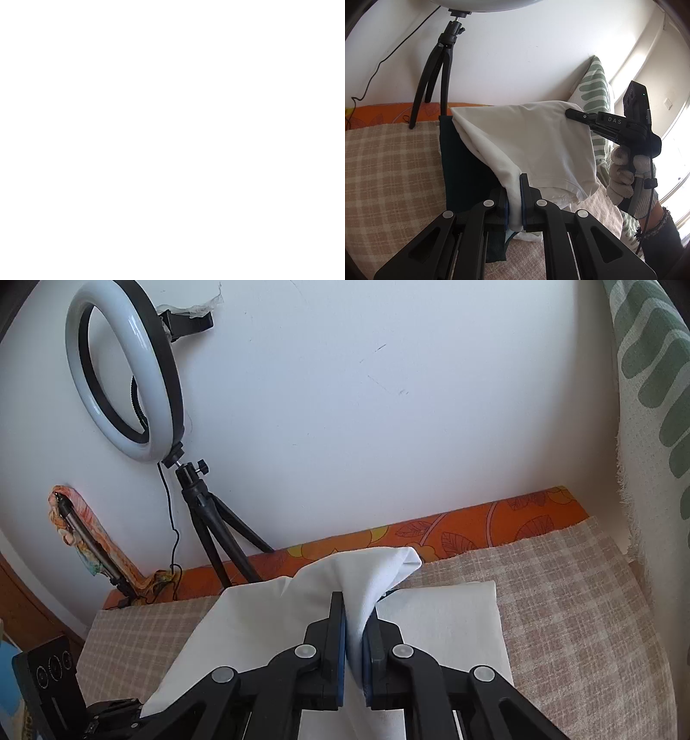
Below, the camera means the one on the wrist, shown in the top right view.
the point at <585, 189> depth estimate: 7.5 in
the point at <611, 73> observed depth: 26.8 in
farther object (the point at <622, 190> | the black tripod @ <446, 75>): the black tripod @ <446, 75>
deeper of the point at <610, 181> and the dark green cloth @ <466, 172>: the point at <610, 181>
direct distance the green-and-white patterned pillow @ <595, 86>–the dark green cloth @ <466, 172>: 24.4 in
Euclidean distance the black tripod @ <446, 75> to the white cotton garment @ <530, 138>: 6.9 in
excess range of the green-and-white patterned pillow @ <595, 86> relative to the point at <428, 151>: 11.8 in
sensor-to-white cotton garment @ <530, 138> distance: 7.3 in
